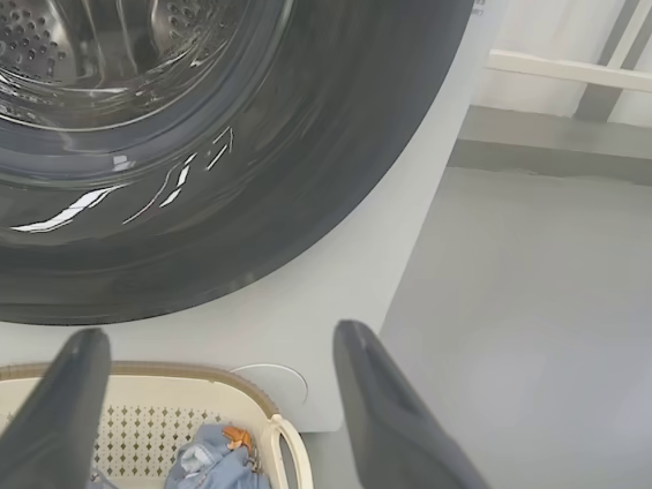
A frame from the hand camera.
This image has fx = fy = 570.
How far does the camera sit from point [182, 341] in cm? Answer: 49.0cm
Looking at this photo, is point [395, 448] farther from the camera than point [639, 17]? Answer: no
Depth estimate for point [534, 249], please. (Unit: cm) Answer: 116.6cm
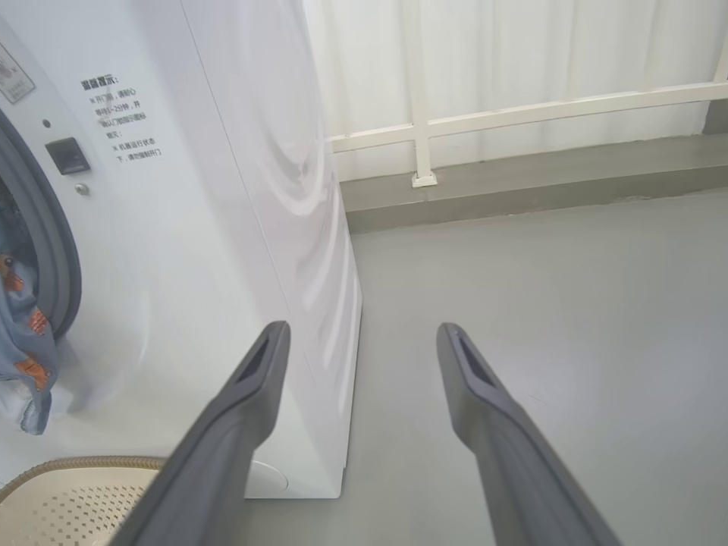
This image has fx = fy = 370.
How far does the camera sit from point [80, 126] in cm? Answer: 21.6cm
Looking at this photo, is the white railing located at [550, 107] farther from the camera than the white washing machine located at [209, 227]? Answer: yes
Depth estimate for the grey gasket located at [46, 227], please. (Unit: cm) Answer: 27.4cm
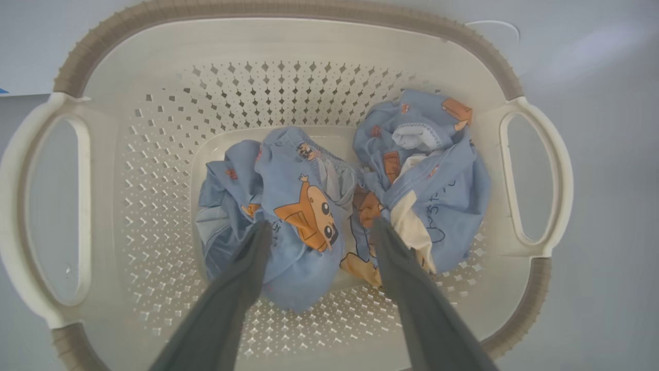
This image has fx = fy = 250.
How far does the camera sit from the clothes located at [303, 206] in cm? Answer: 19.0cm
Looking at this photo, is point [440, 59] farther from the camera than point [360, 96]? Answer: no
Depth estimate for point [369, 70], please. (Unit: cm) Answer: 21.4cm
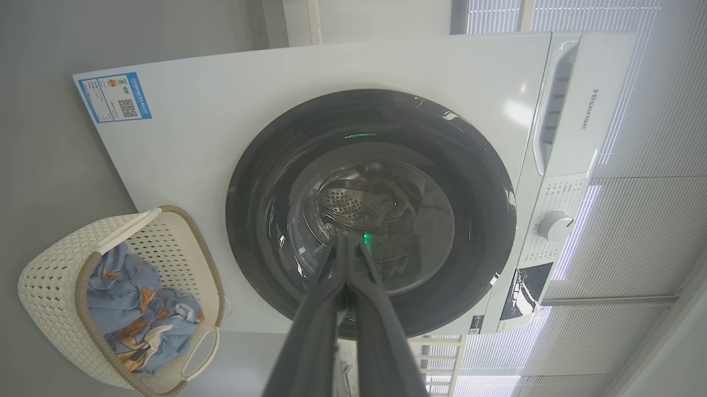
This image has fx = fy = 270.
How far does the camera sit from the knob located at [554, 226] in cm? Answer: 46.1cm
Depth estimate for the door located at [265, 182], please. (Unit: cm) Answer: 42.4cm
